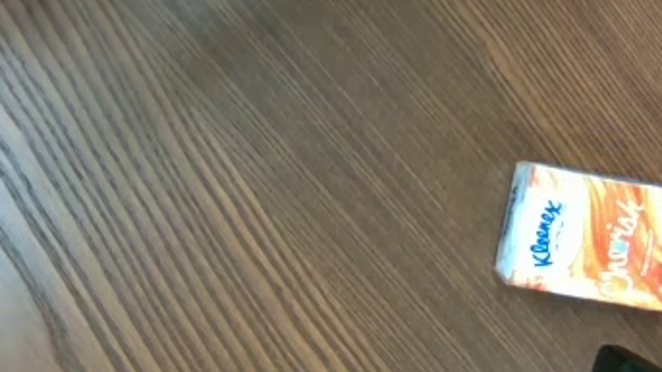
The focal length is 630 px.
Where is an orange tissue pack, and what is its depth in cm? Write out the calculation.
Location: (603, 230)
Edges: (588, 297), (610, 178)
Size in the image = sqrt((610 - 588)**2 + (297 - 178)**2) = 121 px
True size ~ 5.0 cm
Distance from the camera = focal length * true size / size in the image = 630 * 5.0 / 121 = 26.0 cm
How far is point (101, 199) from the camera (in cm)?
29.3
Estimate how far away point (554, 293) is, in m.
0.285
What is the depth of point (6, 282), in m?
0.294
